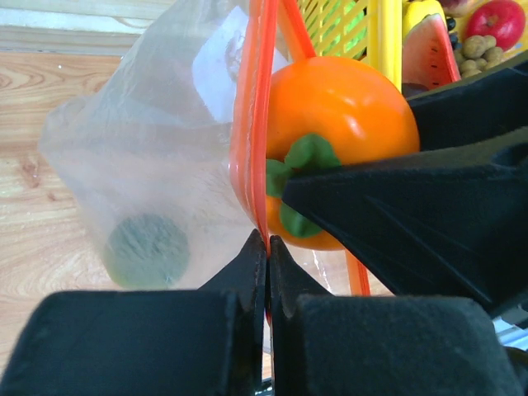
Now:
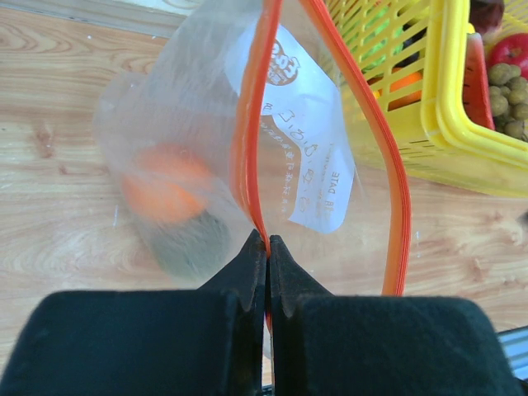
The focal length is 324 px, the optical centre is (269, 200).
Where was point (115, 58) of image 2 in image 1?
[87, 83]
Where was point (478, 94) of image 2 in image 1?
[446, 73]
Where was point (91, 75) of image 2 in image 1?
[66, 103]
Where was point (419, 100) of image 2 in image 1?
hidden
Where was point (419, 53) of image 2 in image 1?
[366, 49]
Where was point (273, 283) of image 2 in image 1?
on the gripper
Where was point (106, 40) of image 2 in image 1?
[77, 67]
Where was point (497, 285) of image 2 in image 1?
hidden
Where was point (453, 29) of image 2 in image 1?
[386, 26]
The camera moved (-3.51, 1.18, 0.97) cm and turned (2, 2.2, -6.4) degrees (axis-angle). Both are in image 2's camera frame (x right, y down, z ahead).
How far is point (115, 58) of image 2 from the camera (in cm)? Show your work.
Same point in image 1: (87, 83)
Lens distortion: small
With the camera's turn undone = (87, 83) rotated by (-2, -2.2, 6.4) degrees = (87, 73)
Parallax in x = 87 − 115 = -28 px
Pixels from centre = 87 − 269 = -182 px
Depth = (focal length × move right − pixels from centre × move ahead) / parallax = (324 × (-3.51) − (-182) × 0.97) / (-28) = (-1137.24 − (-176.54)) / (-28) = -960.7 / (-28) = 34.3 cm
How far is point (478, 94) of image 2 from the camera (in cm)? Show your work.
Same point in image 1: (446, 73)
Lens distortion: small
With the camera's turn undone = (446, 73) rotated by (-2, -2.2, 6.4) degrees = (440, 107)
Parallax in x = 440 − 478 = -38 px
Pixels from centre = 440 − 269 = 171 px
Depth = (focal length × move right − pixels from centre × move ahead) / parallax = (324 × (-3.51) − 171 × 0.97) / (-38) = (-1137.24 − 165.87) / (-38) = -1303.11 / (-38) = 34.3 cm
